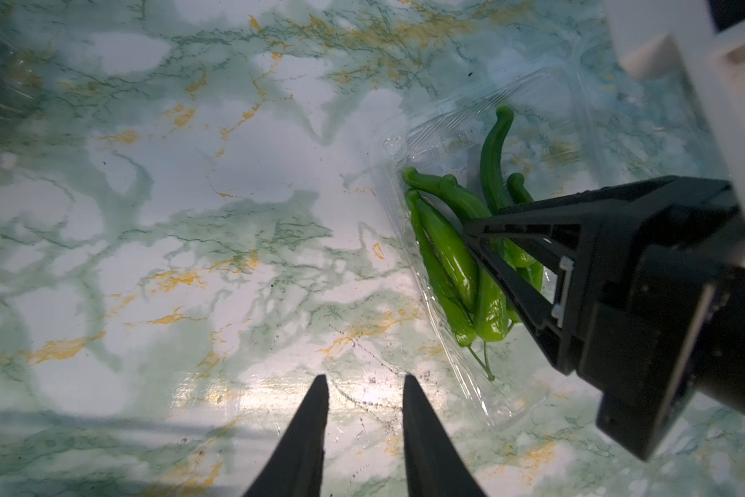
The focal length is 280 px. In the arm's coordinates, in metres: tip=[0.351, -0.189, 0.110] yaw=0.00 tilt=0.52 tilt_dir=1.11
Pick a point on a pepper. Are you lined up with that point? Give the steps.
Pepper: pixel (458, 262)
Where the gripper would land: (323, 311)
Gap right in the picture ≈ 0.086 m
Gap up in the picture ≈ 0.032 m
Picture right, in the arm's axes = (cos(yaw), sin(yaw)) = (cos(0.00), sin(0.00)) = (1.000, 0.000)
Picture up, in the arm's axes = (-sin(yaw), cos(yaw)) = (0.000, 1.000)
Move = gap right × picture right + gap up × picture up = 0.086 × (1.000, 0.000) + 0.032 × (0.000, 1.000) = (0.086, 0.032) m
Target = tip + move = (0.351, -0.189) + (0.086, 0.032) = (0.437, -0.157) m
Distance to move = √(0.086² + 0.032²) = 0.092 m
Lined up (within 0.02 m)? 0.092 ≥ 0.02, so no
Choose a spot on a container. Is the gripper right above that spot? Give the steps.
Container: pixel (552, 139)
Where the gripper would land: (323, 311)
Gap right in the picture ≈ 0.182 m
Gap up in the picture ≈ 0.119 m
Picture right, in the arm's axes = (cos(yaw), sin(yaw)) = (cos(0.00), sin(0.00)) = (1.000, 0.000)
Picture up, in the arm's axes = (-sin(yaw), cos(yaw)) = (0.000, 1.000)
Move = gap right × picture right + gap up × picture up = 0.182 × (1.000, 0.000) + 0.119 × (0.000, 1.000) = (0.182, 0.119) m
Target = tip + move = (0.351, -0.189) + (0.182, 0.119) = (0.533, -0.070) m
Distance to move = √(0.182² + 0.119²) = 0.217 m
Lined up (within 0.02 m)? 0.217 ≥ 0.02, so no
